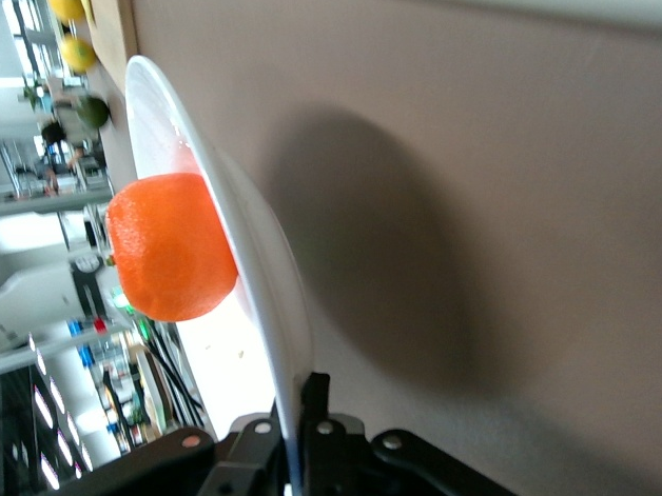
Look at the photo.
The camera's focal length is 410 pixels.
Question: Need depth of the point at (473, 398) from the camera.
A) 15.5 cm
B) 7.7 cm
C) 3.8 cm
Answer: A

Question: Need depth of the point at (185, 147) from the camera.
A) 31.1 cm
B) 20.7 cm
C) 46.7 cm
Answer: B

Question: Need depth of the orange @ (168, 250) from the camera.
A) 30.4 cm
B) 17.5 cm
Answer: B

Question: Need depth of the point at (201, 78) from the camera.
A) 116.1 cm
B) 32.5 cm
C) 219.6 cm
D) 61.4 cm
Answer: B

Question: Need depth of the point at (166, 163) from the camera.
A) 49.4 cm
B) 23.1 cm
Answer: B

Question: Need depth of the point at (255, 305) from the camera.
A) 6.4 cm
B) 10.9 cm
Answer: B

